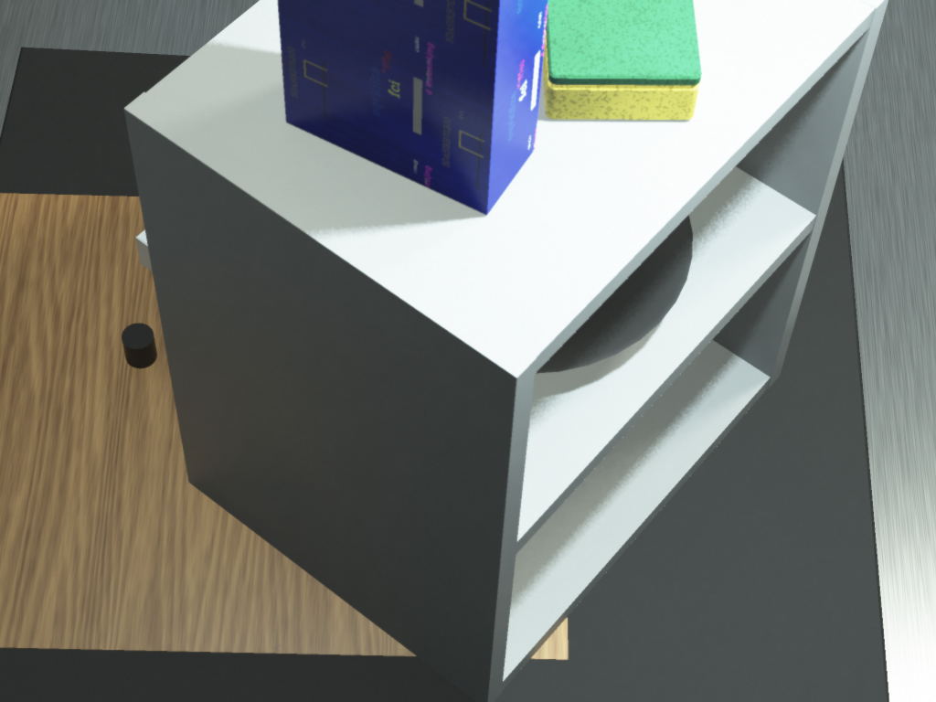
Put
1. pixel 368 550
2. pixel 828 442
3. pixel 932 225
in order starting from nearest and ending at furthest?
pixel 368 550, pixel 828 442, pixel 932 225

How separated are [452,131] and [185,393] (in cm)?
29.2

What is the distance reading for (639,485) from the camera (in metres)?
1.091

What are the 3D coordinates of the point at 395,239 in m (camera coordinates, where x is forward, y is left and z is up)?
(0.803, 0.030, 0.046)

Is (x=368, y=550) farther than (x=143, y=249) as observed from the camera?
No

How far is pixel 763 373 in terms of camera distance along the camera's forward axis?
1136mm

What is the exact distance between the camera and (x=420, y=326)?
79.1 centimetres

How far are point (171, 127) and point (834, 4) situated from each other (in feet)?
0.996

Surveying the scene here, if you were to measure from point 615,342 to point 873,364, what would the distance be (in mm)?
1002

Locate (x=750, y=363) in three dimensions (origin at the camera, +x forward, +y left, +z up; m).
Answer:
(1.138, -0.164, -0.007)

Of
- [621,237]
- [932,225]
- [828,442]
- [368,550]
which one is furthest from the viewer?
[932,225]

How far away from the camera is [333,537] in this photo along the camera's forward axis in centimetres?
100.7

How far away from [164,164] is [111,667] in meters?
0.314

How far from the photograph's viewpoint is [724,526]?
1.092 metres

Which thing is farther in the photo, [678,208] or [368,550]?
[368,550]

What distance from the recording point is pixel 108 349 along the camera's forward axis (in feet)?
3.762

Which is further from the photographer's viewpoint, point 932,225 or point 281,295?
point 932,225

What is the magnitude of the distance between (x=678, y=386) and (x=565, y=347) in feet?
0.665

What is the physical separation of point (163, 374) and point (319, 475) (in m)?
0.207

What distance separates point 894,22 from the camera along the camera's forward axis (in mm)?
2143

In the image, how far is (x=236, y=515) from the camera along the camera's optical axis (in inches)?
42.63

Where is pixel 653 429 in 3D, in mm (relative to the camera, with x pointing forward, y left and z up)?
(1112, -105, -44)

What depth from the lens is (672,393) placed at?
3.694 ft
